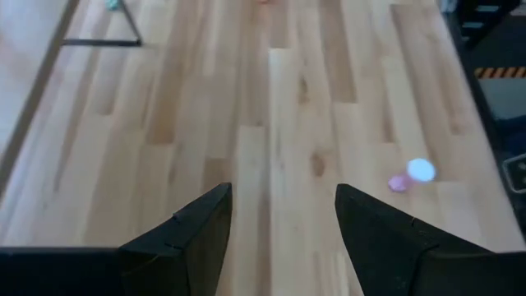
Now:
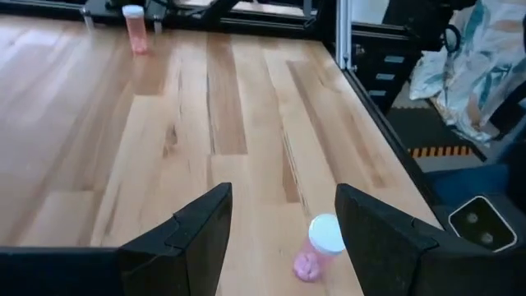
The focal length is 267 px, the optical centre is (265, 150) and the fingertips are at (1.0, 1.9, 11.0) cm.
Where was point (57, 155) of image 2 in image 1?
[234, 101]
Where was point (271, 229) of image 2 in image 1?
[375, 160]
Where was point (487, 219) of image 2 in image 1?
out of view
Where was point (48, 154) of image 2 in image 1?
[228, 100]
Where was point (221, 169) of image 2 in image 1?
[340, 115]
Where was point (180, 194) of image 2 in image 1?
[316, 134]
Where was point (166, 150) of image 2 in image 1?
[301, 98]
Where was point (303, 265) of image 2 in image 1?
[396, 183]
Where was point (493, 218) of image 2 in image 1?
out of view
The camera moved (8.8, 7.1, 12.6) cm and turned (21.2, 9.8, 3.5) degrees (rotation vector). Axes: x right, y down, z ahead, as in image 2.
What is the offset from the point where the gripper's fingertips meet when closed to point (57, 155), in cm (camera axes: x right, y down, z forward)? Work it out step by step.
In image 1: (234, 101)
Lens distortion: small
Without the rotation = (234, 101) rotated by (-21.2, -9.8, -3.5) degrees = (186, 205)
Parallax in x = 186 − 57 = 129 px
Pixels from centre = 186 − 265 = -79 px
Depth = (focal length × move right − pixels from centre × move ahead) ÷ parallax = (267 × 8.8 − (-79) × 12.6) ÷ 129 = (2349.6 − (-995.4)) ÷ 129 = 3345 ÷ 129 = 25.9 cm
Right of the camera ≈ -20.5 cm
Down from the camera ≈ 0.5 cm
From the fingertips = (right, down, depth) − fingertips = (-20.5, 0.5, 25.9) − (1.0, 1.9, 11.0) = (-21.5, -1.4, 14.9) cm
If I closed now, would that point be between the fingertips? no
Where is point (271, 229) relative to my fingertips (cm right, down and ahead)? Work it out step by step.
In image 1: (375, 160)
Lens distortion: small
Without the rotation = (375, 160) rotated by (-21.2, -9.8, -3.5) degrees = (334, 256)
Parallax in x = 334 − 271 = 63 px
Pixels from centre = 334 − 265 = 69 px
Depth = (focal length × move right − pixels from centre × move ahead) ÷ parallax = (267 × 8.8 − 69 × 12.6) ÷ 63 = (2349.6 − 869.4) ÷ 63 = 1480.2 ÷ 63 = 23.5 cm
Right of the camera = (x − centre x) × depth ÷ focal length = (271 − 265) × 23.5 ÷ 267 = 0.5 cm
Down from the camera = (y − centre y) × depth ÷ focal length = (229 − 150) × 23.5 ÷ 267 = 7.0 cm
From the fingertips = (right, down, depth) − fingertips = (0.5, 7.0, 23.5) − (1.0, 1.9, 11.0) = (-0.5, 5.1, 12.5) cm
If I closed now, would that point be between the fingertips? no
